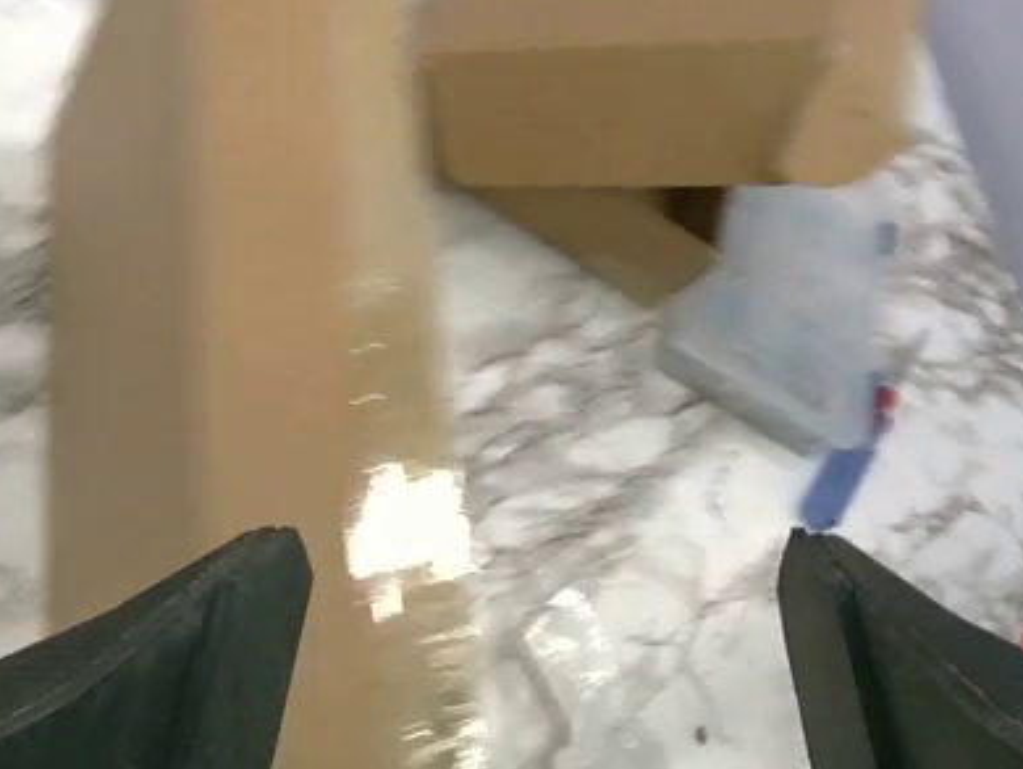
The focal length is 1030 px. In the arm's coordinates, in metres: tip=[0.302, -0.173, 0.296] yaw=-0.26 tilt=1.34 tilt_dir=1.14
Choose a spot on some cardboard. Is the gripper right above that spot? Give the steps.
Cardboard: at (245, 358)
Where the gripper would land: (111, 741)
Offset right in the picture ≈ -0.021 m, ignoring height (the point only appears right of the landing spot because of the viewpoint)
Offset up in the picture ≈ 0.066 m
Picture right, in the arm's axes = (cos(yaw), sin(yaw)) = (cos(-0.26), sin(-0.26)) = (0.966, -0.257)
Picture up, in the arm's axes = (-sin(yaw), cos(yaw)) = (0.257, 0.966)
Move = offset right × picture right + offset up × picture up = -0.021 × (0.966, -0.257) + 0.066 × (0.257, 0.966) = (-0.003, 0.069) m
Target = tip + move = (0.302, -0.173) + (-0.003, 0.069) = (0.299, -0.104) m
Length of the move = √((-0.003)² + 0.069²) = 0.069 m
Lined up (within 0.02 m)? 0.069 ≥ 0.02, so no
